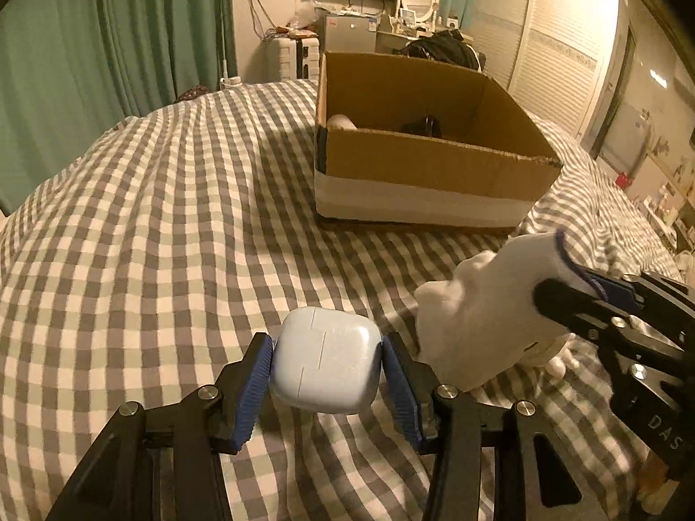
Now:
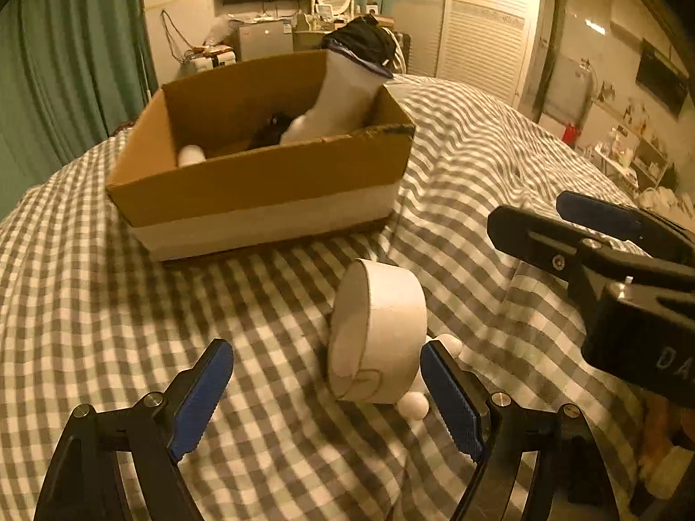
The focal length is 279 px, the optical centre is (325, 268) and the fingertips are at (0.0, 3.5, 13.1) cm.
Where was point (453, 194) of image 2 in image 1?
[564, 222]
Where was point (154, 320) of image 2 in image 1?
[321, 275]
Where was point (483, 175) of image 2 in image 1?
[583, 212]
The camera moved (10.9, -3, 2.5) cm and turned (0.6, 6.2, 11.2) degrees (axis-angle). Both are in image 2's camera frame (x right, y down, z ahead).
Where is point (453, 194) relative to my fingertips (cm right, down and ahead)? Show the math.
Match in image 1: (564, 222)
Lens distortion: too large to triangulate
Depth by eye ≈ 21.3 cm
Right of the camera ≈ 10.9 cm
Down from the camera ≈ -6.3 cm
Offset = (right, down, depth) - fingertips = (10.9, -6.3, 21.3) - (0.0, 3.5, 13.1) = (10.9, -9.8, 8.2) cm
If I closed now, would that point be between the fingertips? no
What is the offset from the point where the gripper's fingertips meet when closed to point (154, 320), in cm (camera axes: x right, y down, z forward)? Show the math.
Match in image 1: (321, 275)
Lens distortion: too large to triangulate
Depth by eye ≈ 18.5 cm
Right of the camera ≈ -13.4 cm
Down from the camera ≈ 4.1 cm
Offset = (right, down, depth) - fingertips = (-13.4, 4.1, 18.5) - (0.0, 3.5, 13.1) = (-13.4, 0.6, 5.4) cm
If I closed now, would that point be between the fingertips? no
